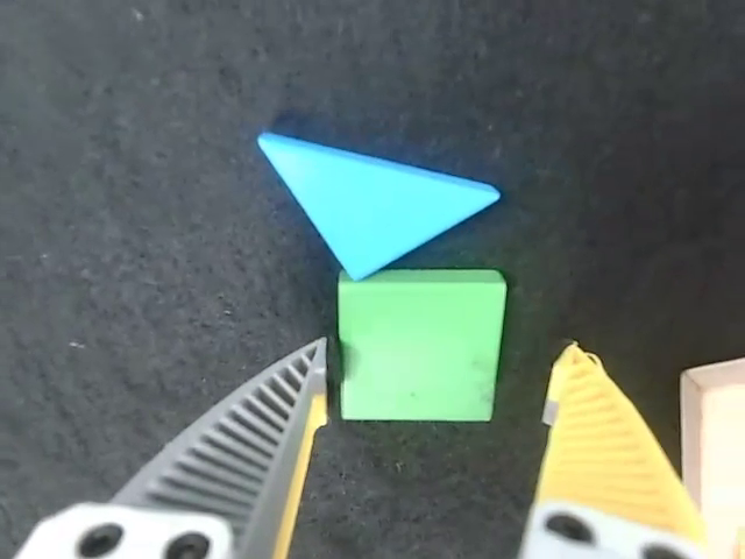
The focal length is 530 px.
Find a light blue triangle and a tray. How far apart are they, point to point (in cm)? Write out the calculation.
Light blue triangle: pixel (373, 202), depth ≈ 10.0 cm
Tray: pixel (716, 425), depth ≈ 11.6 cm
Offset across the image ≈ 8.9 cm
Depth offset = 11.6 - 10.0 = 1.6 cm
Straight-line distance = sqrt(offset across the image^2 + depth offset^2) = sqrt(8.9^2 + 1.6^2) = 9.0 cm
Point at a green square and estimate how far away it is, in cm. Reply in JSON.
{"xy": [421, 342], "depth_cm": 11.3}
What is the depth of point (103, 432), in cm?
12.5
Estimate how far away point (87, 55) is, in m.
0.090
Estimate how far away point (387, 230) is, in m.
0.103
